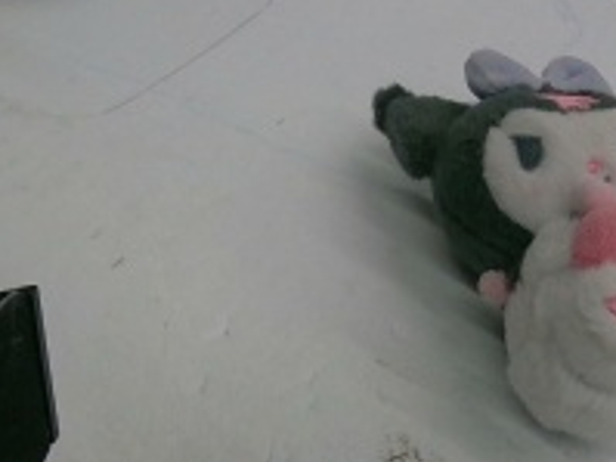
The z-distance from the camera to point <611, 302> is 13.3 cm.
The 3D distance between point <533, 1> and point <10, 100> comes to 24.3 cm.
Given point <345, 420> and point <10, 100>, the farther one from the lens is point <10, 100>.
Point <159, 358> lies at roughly 17.8 cm from the camera.
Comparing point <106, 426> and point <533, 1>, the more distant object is point <533, 1>.
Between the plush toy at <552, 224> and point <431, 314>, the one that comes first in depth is the plush toy at <552, 224>.
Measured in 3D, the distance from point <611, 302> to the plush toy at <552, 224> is 3.0 cm.
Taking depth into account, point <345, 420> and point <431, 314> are 4.4 cm apart.
